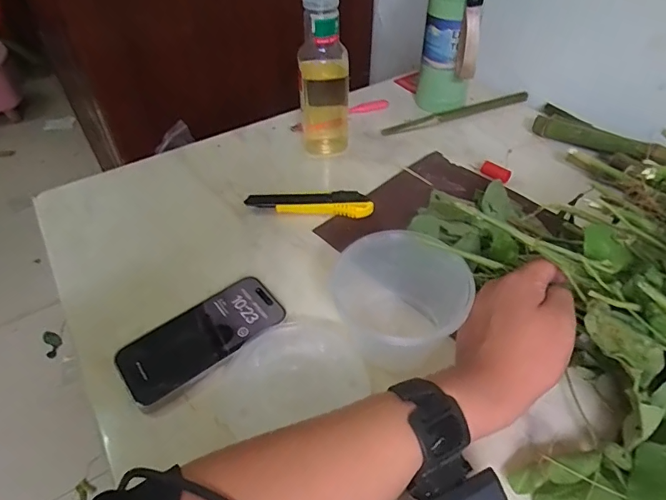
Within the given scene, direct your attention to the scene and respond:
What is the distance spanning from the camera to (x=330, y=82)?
59.0cm

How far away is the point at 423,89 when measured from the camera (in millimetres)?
709

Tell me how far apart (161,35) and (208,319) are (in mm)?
566

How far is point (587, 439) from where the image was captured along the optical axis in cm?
35.2

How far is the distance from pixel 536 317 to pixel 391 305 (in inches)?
5.98

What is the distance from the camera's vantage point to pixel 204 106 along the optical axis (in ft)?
3.19

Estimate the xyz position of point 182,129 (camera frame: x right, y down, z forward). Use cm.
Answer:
(-27.9, -22.3, 85.7)

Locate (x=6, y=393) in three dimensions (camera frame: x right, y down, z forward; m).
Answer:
(-0.919, 0.404, 1.299)

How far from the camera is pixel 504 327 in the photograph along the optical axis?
322 mm

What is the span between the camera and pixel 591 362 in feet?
1.27

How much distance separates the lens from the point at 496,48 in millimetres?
749

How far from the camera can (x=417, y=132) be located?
2.210ft

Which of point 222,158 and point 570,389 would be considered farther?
point 222,158

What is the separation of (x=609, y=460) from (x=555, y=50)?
0.63m

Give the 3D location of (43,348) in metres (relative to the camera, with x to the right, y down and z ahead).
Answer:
(-0.965, 0.328, 1.537)

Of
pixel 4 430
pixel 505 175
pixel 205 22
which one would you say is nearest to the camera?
pixel 505 175

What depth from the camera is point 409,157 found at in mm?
635

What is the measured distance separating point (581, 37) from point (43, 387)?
156.1cm

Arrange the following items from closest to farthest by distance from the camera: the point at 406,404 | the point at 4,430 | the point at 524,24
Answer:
the point at 406,404 < the point at 524,24 < the point at 4,430

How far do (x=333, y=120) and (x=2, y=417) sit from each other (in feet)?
4.43

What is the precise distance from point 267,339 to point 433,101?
0.48 metres

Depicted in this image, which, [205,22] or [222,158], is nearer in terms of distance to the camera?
[222,158]

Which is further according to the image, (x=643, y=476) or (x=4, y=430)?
(x=4, y=430)
